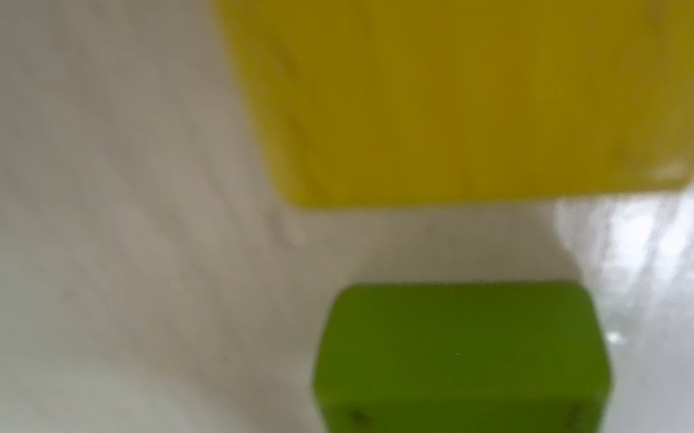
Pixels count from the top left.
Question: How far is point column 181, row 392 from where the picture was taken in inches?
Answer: Roughly 3 in.

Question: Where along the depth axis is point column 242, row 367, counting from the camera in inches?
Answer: Estimated at 3 in.

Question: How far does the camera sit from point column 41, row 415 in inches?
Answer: Roughly 3 in.

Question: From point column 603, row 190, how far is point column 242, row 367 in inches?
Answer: About 2 in apart.

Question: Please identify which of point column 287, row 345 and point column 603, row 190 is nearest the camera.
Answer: Point column 603, row 190 is closer.

